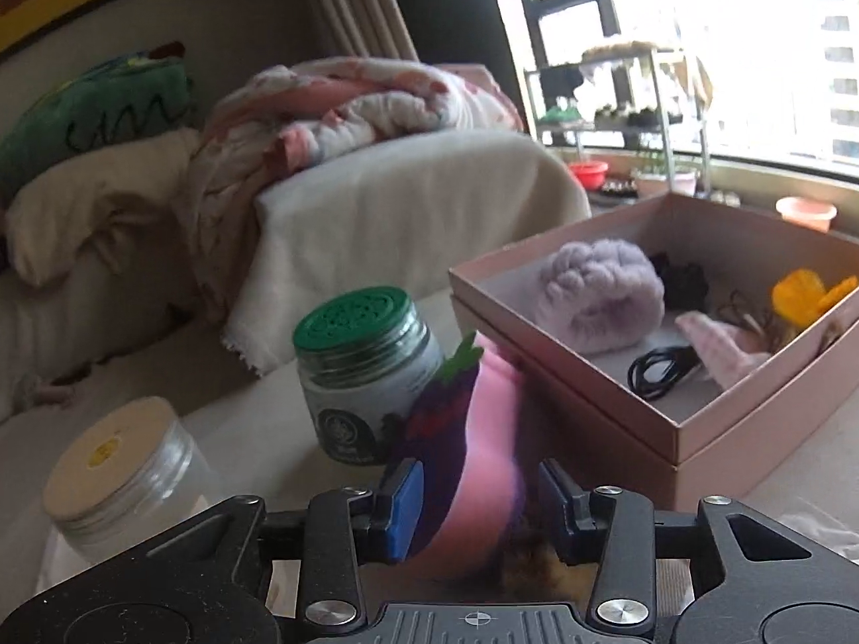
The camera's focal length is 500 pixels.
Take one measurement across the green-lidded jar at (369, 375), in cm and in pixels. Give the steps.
Real size ~ 7.3 cm
Opposite edges: (305, 397), (441, 353)
Size in the image = sqrt((441 - 305)**2 + (397 - 353)**2) = 143 px
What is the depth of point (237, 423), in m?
0.331
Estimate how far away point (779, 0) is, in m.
1.453
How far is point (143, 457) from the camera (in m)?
0.143
